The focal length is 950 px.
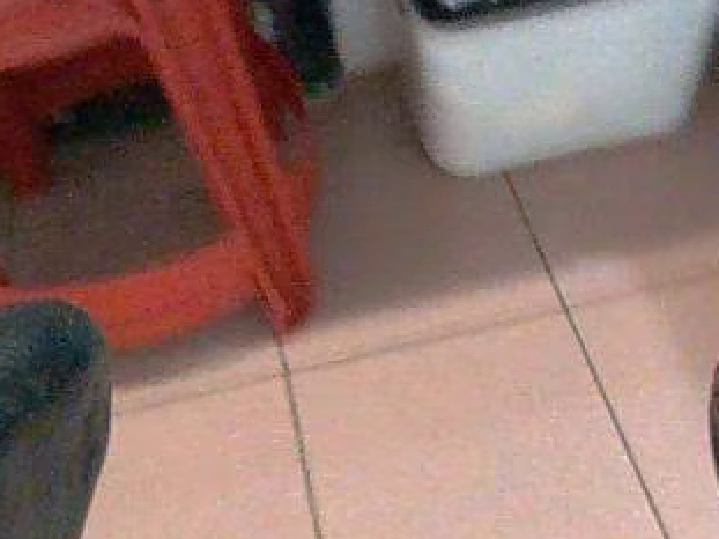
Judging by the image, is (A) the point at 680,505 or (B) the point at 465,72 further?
(B) the point at 465,72

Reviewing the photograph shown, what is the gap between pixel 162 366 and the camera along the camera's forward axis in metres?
0.993

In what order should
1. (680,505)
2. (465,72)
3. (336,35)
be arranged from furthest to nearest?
(336,35), (465,72), (680,505)

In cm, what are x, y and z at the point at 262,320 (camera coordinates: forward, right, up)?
(101.5, -10.4, -5.5)

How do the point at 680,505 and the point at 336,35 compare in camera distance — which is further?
the point at 336,35

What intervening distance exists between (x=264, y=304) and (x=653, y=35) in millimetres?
491

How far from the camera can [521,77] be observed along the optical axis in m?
0.999

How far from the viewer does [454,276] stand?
101.8 cm

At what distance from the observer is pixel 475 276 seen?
1.015 metres

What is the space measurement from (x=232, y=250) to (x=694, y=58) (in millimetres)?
548

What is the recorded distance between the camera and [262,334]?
100.2cm

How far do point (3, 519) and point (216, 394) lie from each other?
91.0 centimetres

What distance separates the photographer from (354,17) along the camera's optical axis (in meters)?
1.180

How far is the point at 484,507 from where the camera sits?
0.856 meters

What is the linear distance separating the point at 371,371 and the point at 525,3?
1.298 ft

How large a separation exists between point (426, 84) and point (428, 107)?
38 millimetres

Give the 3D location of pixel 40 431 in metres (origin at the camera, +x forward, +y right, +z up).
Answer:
(0.077, -0.026, -0.013)

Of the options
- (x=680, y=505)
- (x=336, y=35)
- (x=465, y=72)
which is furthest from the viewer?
(x=336, y=35)

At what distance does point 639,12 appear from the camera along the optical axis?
3.130ft

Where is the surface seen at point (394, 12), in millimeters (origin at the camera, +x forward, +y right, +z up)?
(1173, 43, 317)

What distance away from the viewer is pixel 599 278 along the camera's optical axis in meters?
0.990

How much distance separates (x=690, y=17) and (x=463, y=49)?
9.48 inches
